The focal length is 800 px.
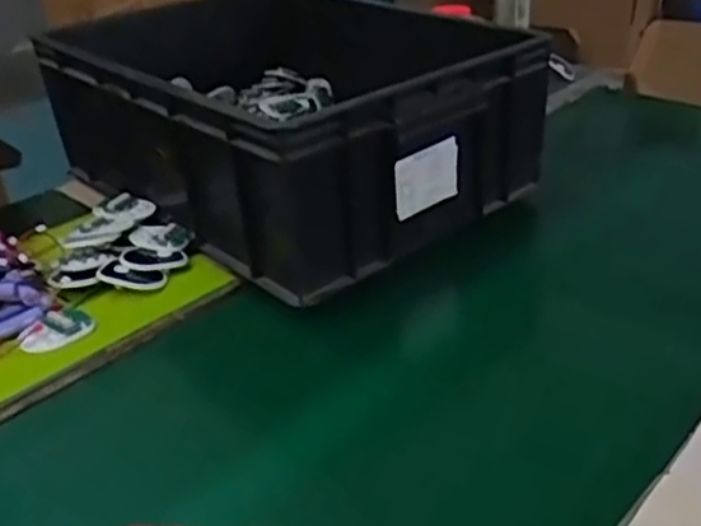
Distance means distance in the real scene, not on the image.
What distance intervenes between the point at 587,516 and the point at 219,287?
41.9 cm

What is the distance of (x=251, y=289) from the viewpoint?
759 mm

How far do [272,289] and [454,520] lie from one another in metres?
0.315

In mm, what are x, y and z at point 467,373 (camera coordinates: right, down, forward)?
(116, 110, 791)

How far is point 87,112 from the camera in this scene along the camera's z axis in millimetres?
939

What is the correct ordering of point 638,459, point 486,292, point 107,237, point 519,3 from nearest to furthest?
point 638,459, point 107,237, point 486,292, point 519,3

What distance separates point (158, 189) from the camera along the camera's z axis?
2.851 ft

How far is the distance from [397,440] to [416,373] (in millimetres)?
79

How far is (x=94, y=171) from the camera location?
38.97 inches

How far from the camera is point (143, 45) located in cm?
103.6

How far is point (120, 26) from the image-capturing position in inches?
39.37

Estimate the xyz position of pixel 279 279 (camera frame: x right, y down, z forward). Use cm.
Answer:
(-6.4, 1.5, 72.7)

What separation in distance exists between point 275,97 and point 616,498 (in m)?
0.670

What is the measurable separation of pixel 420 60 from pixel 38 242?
0.458 m

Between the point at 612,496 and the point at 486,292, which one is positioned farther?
the point at 486,292

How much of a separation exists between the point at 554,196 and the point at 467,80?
253 mm

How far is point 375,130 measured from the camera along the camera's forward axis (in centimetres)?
67.0

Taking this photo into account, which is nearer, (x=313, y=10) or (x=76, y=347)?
(x=76, y=347)

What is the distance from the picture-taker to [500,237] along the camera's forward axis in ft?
2.868

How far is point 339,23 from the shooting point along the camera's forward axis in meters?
0.949

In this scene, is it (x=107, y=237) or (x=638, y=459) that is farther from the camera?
(x=107, y=237)

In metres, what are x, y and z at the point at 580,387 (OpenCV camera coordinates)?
(0.208, 0.113, 0.715)

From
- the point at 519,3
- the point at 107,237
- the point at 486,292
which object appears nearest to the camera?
the point at 107,237
